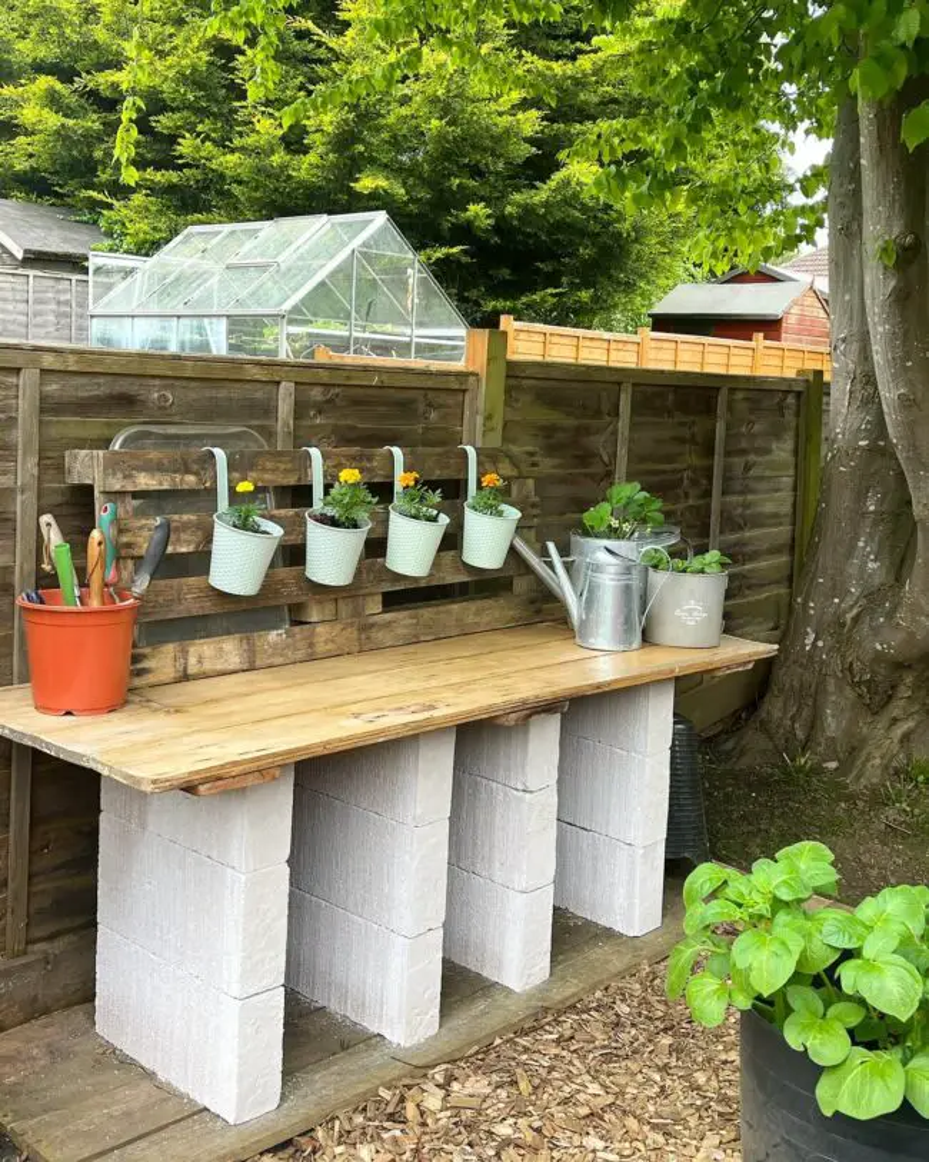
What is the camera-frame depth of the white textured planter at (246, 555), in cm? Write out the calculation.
Edge pixels: (228, 514), (228, 594)
Physical size across the line of sight ~ 19.1 cm
Size in pixels = 594 - 514 = 80 px
Focal length ~ 1260 px
Distance = focal length * physical size / size in pixels = 1260 * 19.1 / 80 = 300.8 cm
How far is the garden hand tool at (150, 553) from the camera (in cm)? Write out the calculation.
Edge pixels: (168, 518), (135, 598)
Physical size across the line of sight ~ 19.4 cm
Size in pixels = sqrt((168 - 135)**2 + (598 - 518)**2) = 87 px
Distance = focal length * physical size / size in pixels = 1260 * 19.4 / 87 = 281.0 cm
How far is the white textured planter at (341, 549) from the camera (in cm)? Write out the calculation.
Edge pixels: (312, 512), (312, 583)
Physical size across the line of sight ~ 17.8 cm
Size in pixels = 583 - 512 = 71 px
Distance = focal length * physical size / size in pixels = 1260 * 17.8 / 71 = 315.9 cm
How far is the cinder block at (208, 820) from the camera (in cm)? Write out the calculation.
Edge pixels: (101, 811), (293, 801)
Physical size across the line of sight ~ 39.9 cm
Size in pixels = sqrt((293 - 101)**2 + (811 - 801)**2) = 192 px
Distance = focal length * physical size / size in pixels = 1260 * 39.9 / 192 = 261.8 cm
